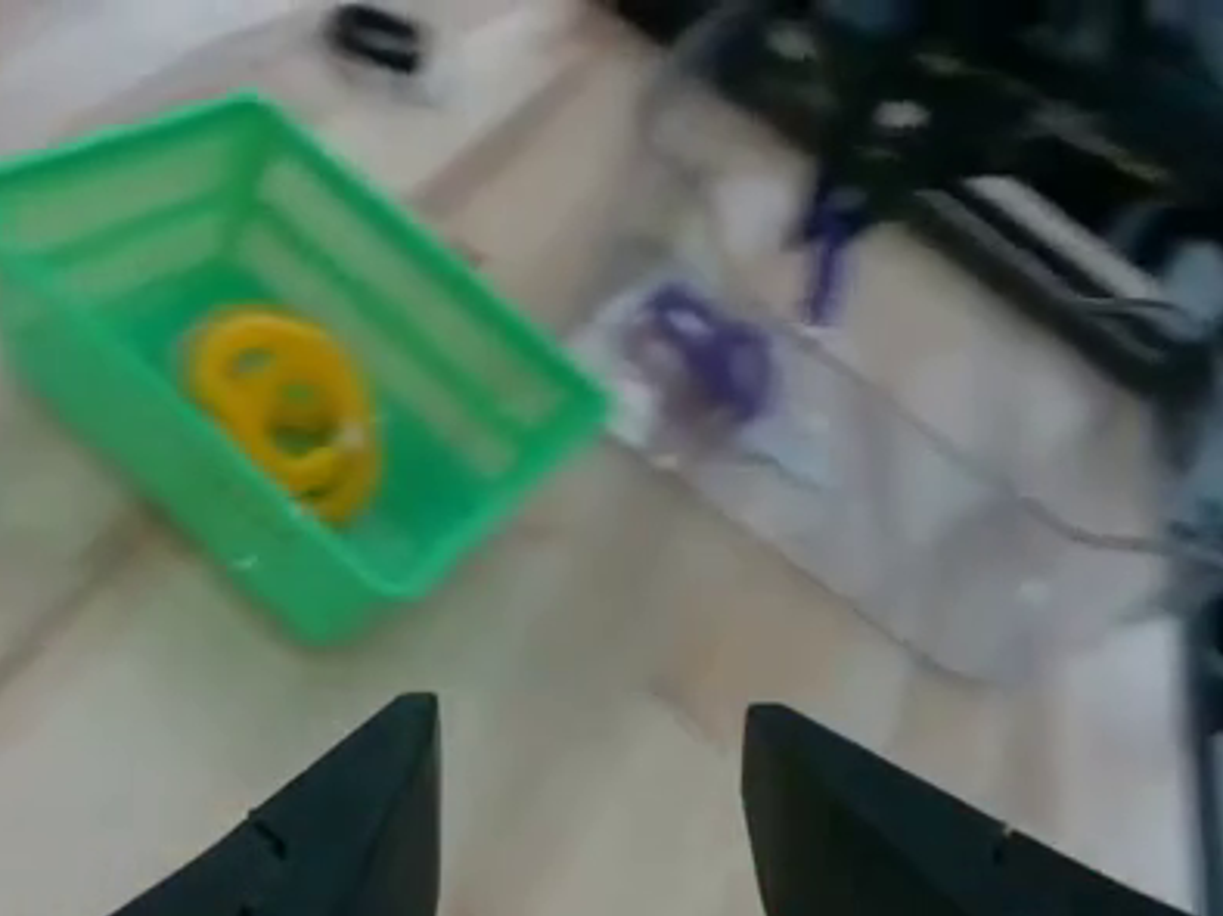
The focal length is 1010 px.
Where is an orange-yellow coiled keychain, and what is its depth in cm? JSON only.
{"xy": [274, 383], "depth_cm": 30.7}
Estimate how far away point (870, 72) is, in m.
0.340
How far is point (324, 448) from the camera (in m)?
0.303
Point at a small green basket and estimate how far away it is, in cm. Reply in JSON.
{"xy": [190, 215], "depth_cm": 32.7}
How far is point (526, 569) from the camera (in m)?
0.329
